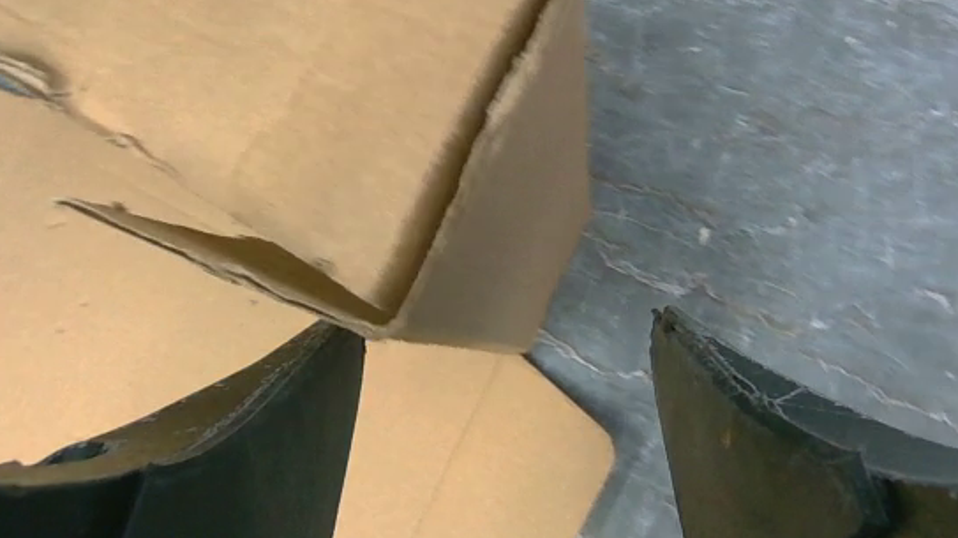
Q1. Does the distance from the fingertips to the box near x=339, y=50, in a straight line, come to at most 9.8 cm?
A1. yes

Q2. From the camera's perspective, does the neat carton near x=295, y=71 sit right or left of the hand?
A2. left

